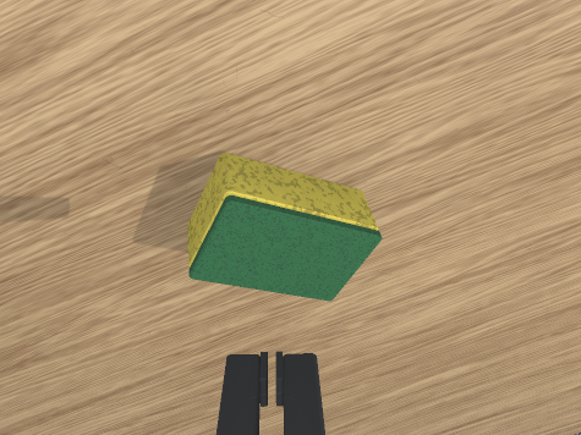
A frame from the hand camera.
- distance from camera to the spot at pixel [535, 319]? In cm, please.
- About 44.6 centimetres
- If I'm looking through this camera, how far away is the sponge located at [278, 230]? In cm, please.
- About 24.8 centimetres
- Which would the camera see as farther away: the spot at pixel [198, 248] or the spot at pixel [469, 264]?
- The spot at pixel [469, 264]
- Please report the distance between the lens and the spot at pixel [472, 273]. In cm, please.
- About 37.7 centimetres
- How much farther from the viewer is the spot at pixel [108, 430] than the spot at pixel [428, 285]? In cm, please.
- About 7.4 centimetres
- How much is the distance from the spot at pixel [198, 248] to the sponge located at [278, 230]? In cm, please.
- About 4.4 centimetres
- what depth is the spot at pixel [303, 310] at
In cm, please.
- About 37.3 centimetres
- The spot at pixel [303, 310] from the spot at pixel [428, 285], distance? In cm, please.
- About 9.7 centimetres
